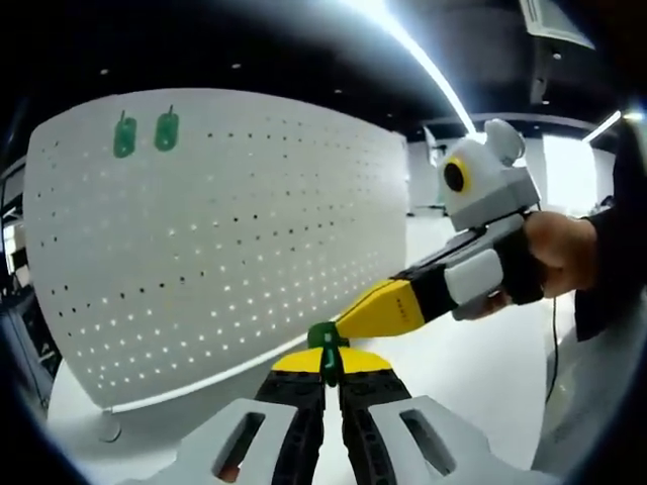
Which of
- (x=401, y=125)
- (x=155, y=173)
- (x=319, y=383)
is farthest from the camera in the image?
(x=401, y=125)

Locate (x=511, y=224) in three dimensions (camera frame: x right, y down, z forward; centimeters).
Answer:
(10.6, -1.3, 9.0)

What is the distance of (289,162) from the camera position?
0.889ft

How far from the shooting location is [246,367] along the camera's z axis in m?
0.26

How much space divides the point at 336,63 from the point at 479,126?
3.83 m

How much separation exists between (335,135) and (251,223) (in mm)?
201

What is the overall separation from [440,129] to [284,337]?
561.3cm

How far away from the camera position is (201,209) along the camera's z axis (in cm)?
20.1

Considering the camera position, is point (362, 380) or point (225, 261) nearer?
point (362, 380)

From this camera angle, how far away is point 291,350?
0.985ft

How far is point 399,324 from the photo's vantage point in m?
0.10

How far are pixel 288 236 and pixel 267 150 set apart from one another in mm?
119

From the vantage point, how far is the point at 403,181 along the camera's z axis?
1.634 feet

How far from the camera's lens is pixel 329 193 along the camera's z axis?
32.8cm

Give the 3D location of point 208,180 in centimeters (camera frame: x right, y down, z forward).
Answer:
(-13.0, -7.3, 20.1)

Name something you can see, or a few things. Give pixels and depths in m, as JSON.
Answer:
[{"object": "small green hook", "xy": [324, 342], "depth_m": 0.116}, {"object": "white tabletop", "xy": [474, 373], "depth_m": 0.196}, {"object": "white pegboard mounting plate", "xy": [253, 233], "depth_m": 0.250}]

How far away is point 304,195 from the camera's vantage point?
11.68 inches

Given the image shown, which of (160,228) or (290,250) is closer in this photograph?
(160,228)
